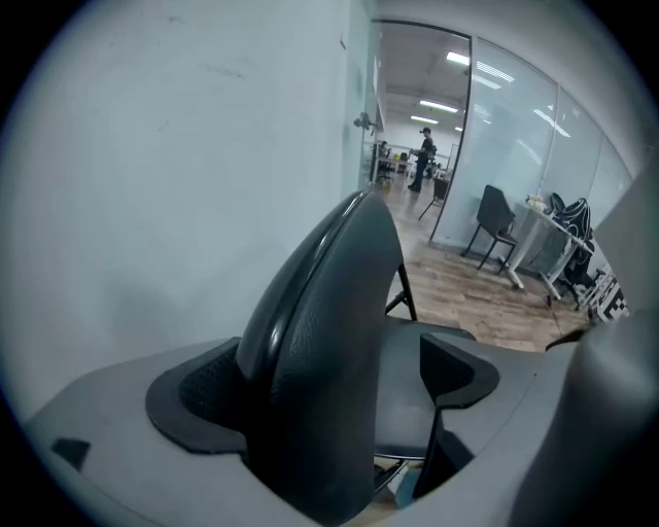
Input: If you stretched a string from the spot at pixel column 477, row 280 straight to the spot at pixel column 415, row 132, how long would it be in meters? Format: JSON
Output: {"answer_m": 4.85}
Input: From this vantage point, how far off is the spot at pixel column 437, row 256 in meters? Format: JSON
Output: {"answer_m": 1.48}
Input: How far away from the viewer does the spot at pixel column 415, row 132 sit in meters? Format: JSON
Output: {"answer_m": 3.55}
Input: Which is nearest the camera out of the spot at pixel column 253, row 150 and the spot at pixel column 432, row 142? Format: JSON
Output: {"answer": "spot at pixel column 253, row 150"}
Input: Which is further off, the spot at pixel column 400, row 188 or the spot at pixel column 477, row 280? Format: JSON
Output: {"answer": "spot at pixel column 400, row 188"}
